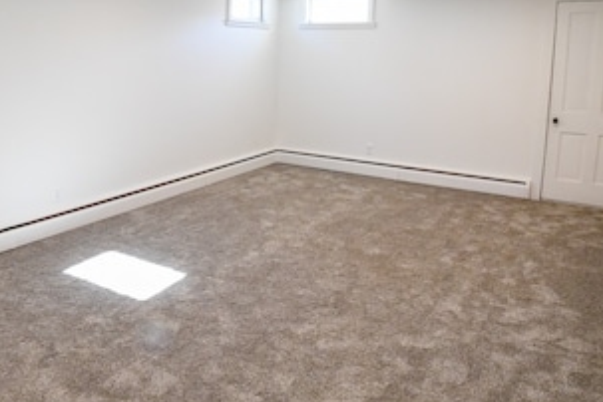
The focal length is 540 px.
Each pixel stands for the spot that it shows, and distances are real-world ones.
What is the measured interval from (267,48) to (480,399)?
5206mm

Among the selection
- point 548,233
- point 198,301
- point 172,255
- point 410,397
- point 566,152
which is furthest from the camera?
point 566,152

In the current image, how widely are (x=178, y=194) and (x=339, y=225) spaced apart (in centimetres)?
170

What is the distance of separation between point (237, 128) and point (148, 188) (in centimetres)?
183

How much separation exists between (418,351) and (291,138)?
15.3 ft

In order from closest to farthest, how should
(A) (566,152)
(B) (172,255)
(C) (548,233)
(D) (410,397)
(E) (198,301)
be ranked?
1. (D) (410,397)
2. (E) (198,301)
3. (B) (172,255)
4. (C) (548,233)
5. (A) (566,152)

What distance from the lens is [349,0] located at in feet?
22.5

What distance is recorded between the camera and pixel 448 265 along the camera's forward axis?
14.3 feet

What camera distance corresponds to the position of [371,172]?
23.0 ft

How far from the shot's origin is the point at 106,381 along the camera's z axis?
2527mm

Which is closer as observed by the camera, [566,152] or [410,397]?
[410,397]

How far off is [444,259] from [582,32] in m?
3.05

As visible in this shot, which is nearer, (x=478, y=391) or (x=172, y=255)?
(x=478, y=391)

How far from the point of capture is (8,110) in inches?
146

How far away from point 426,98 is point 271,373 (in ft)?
15.2

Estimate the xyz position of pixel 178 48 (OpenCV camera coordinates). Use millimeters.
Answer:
(-1287, -1594, 5432)

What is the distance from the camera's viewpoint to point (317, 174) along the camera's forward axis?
22.9 ft

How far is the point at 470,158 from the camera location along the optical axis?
6.62 meters

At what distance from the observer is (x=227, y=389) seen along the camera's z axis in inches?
103

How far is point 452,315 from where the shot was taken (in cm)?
359

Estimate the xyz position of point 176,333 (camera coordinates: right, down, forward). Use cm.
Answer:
(-70, 71, 300)

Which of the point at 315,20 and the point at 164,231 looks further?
the point at 315,20

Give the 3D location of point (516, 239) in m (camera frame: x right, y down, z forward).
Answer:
(1.65, 0.26, 5.06)
